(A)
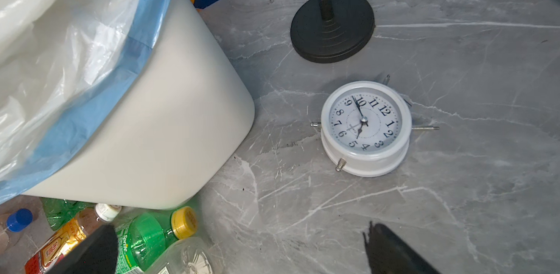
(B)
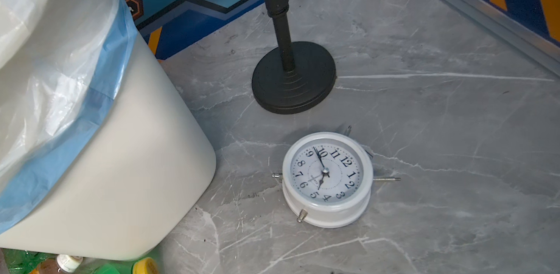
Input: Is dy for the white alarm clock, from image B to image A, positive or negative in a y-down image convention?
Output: negative
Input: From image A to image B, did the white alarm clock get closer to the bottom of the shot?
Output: yes
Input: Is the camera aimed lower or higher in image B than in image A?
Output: higher
